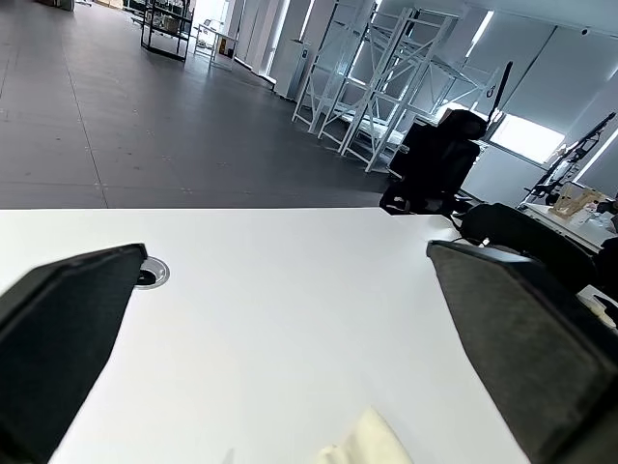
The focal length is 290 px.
Input: Less than 100 mm from the camera: is that where pixel <69, 369> is?
Output: yes
Input: depth of pixel <316, 246>
Use mm. Roughly is fine.
Output: 594 mm
Input: Is pixel <417, 408> nearer to the camera than pixel <370, 282>, or the other way round?
Output: pixel <417, 408>
